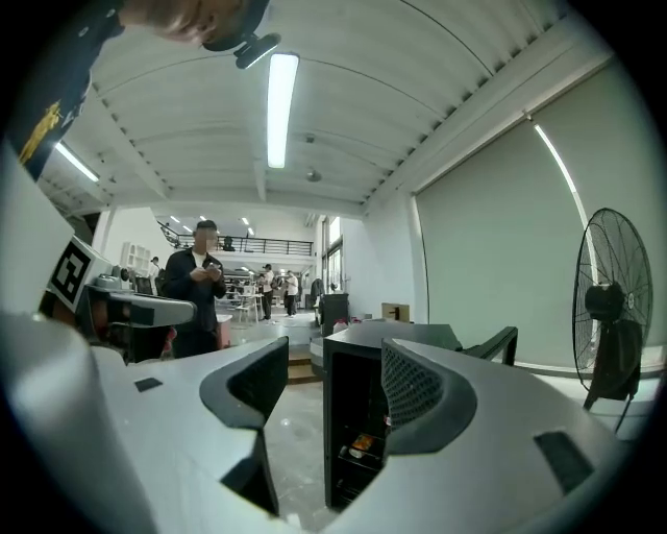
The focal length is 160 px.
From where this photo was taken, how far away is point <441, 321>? ~1614 mm.
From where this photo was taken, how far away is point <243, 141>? ~1411 mm.
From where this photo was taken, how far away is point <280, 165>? ~1485 mm.
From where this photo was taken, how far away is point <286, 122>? ~991 mm.
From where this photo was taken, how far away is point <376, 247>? ~2638 mm.
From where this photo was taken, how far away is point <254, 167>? ~1653 mm.
